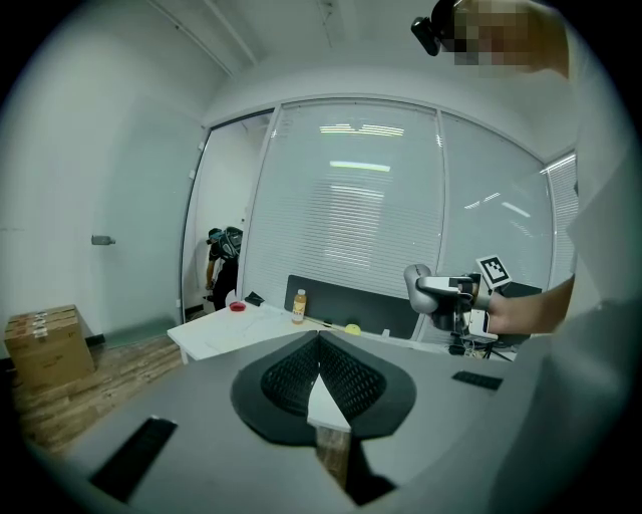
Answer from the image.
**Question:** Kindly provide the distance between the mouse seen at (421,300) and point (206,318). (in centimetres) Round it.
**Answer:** Approx. 89 cm.

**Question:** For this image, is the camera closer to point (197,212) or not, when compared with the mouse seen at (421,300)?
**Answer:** No.

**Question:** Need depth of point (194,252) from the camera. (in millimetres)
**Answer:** Approx. 1552 mm.

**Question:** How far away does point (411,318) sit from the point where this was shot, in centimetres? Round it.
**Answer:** Approx. 72 cm.

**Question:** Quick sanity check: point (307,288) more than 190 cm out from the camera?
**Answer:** No.

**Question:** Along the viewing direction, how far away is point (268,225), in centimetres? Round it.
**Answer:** Approx. 95 cm.

